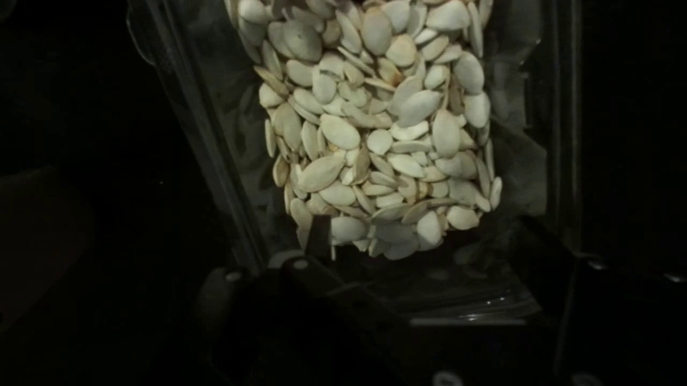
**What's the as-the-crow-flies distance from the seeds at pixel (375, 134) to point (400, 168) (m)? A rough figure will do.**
about 0.02m

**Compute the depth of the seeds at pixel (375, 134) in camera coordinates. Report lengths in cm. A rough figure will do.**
about 19cm

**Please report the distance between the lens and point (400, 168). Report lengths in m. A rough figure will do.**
about 0.19m

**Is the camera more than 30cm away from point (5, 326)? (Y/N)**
N

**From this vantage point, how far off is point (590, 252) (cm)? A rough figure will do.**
about 23cm

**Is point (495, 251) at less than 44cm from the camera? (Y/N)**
Y

